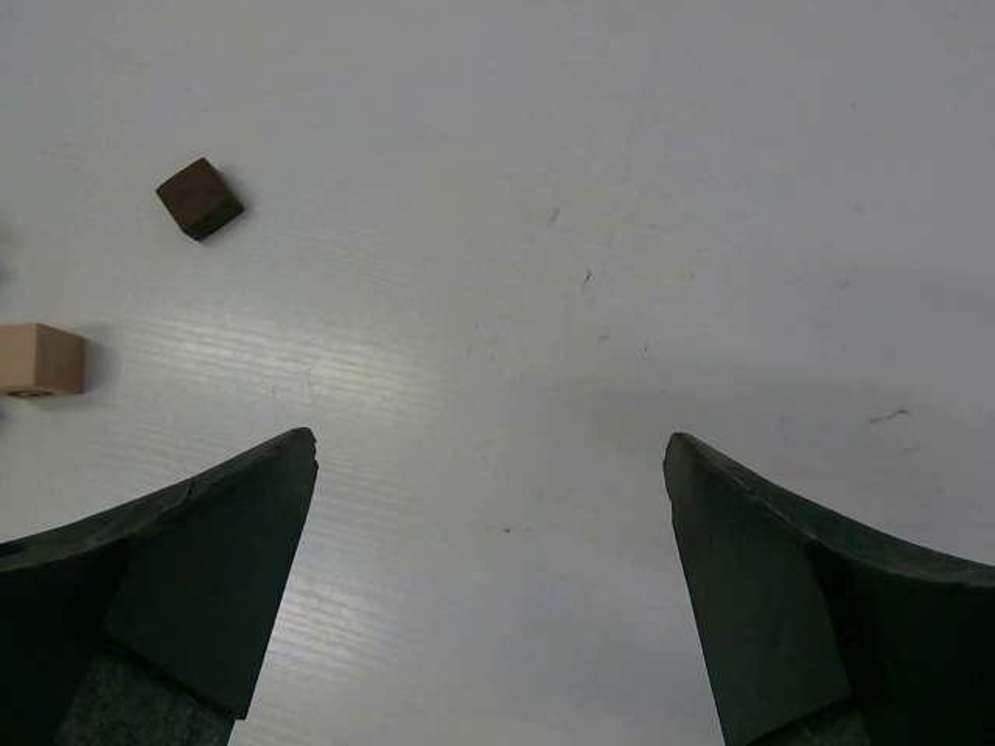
Ignore everything else; how wide is the small reddish-dark cube near (x=202, y=202)?
Answer:
Roughly 0.029 metres
Please tell me the depth of the small reddish-dark cube near (x=202, y=202) as seen from the camera.
Answer:
Roughly 0.294 metres
